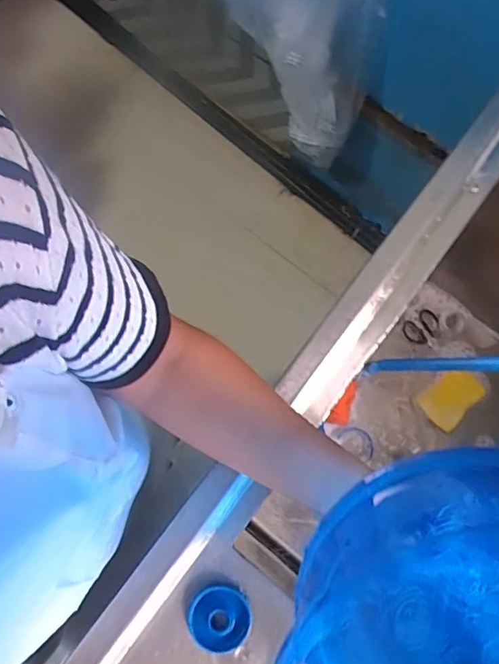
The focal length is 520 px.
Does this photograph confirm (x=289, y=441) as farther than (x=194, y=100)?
No

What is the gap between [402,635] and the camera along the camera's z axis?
0.349m

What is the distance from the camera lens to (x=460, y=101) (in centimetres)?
102.9

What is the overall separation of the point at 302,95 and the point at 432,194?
1.939ft

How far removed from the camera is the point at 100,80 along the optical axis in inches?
69.60

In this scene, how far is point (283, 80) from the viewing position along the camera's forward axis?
101.8 cm

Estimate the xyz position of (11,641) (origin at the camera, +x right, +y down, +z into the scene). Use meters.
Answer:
(-0.144, 0.187, 0.306)

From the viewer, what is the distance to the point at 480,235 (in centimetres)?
86.9

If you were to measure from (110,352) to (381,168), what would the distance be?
1.141 meters

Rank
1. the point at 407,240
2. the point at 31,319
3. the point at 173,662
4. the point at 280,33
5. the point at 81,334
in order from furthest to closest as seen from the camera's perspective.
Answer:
the point at 280,33 > the point at 407,240 > the point at 173,662 > the point at 81,334 > the point at 31,319

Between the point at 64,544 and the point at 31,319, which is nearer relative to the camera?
the point at 31,319

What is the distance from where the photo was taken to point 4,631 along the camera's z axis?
0.939 feet

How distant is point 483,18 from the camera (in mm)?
930

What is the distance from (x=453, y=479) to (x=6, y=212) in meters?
0.318

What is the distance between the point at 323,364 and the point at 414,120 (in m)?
0.779

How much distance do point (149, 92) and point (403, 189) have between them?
0.933 metres

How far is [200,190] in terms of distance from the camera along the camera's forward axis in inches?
63.64

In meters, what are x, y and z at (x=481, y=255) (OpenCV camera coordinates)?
(0.393, -0.130, 0.888)

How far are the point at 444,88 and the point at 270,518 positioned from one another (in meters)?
0.868

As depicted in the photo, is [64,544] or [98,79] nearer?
[64,544]

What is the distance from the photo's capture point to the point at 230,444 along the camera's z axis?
0.417 m

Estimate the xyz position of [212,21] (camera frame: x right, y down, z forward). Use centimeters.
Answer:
(-11.9, -98.8, 164.8)

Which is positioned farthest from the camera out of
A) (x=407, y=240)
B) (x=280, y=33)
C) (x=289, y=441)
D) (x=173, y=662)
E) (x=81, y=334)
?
(x=280, y=33)
